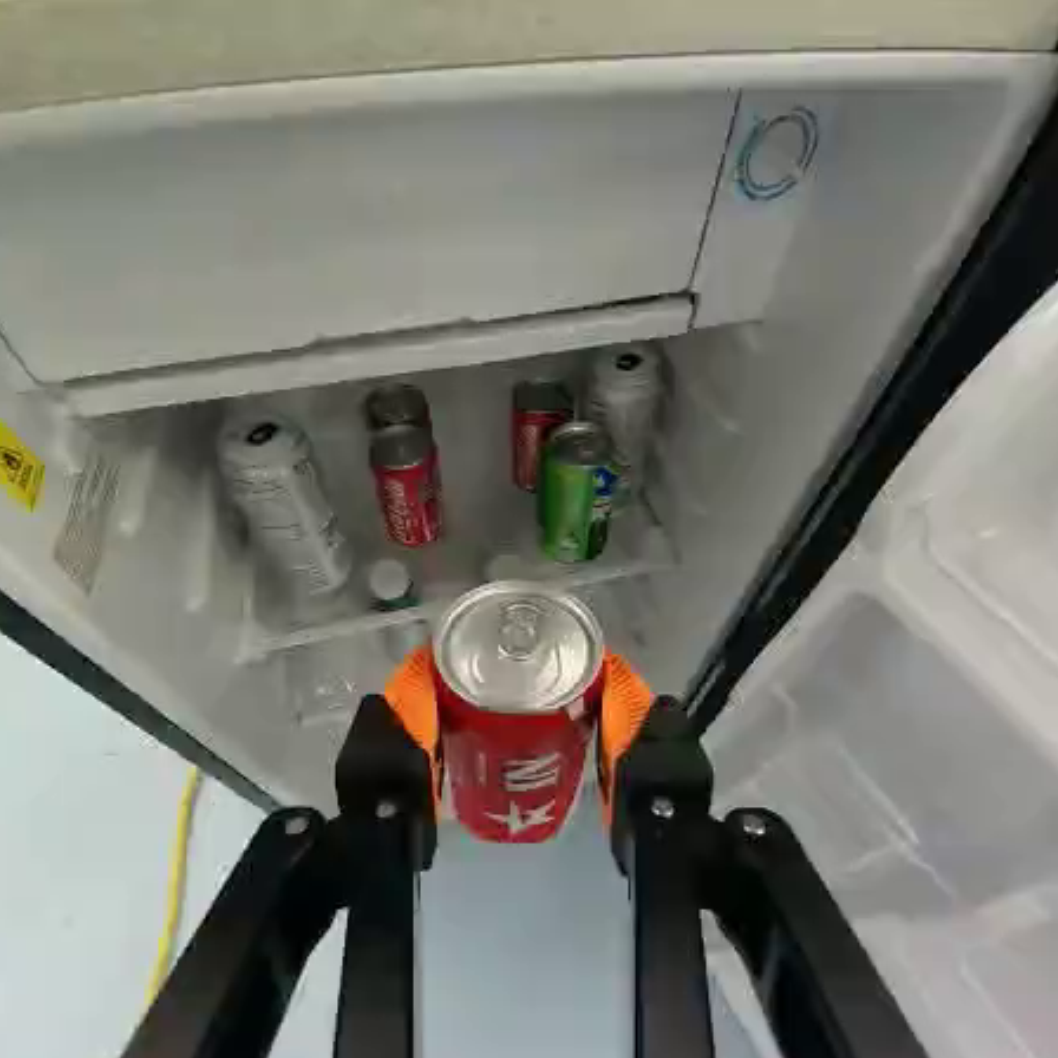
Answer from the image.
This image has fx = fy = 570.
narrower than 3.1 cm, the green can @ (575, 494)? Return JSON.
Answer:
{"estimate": false}
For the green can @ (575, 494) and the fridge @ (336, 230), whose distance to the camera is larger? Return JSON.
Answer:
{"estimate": "green can"}
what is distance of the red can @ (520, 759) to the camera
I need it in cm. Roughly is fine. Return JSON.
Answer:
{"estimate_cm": 18}
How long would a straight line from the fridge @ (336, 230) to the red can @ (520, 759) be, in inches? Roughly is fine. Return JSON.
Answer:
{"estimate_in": 9}
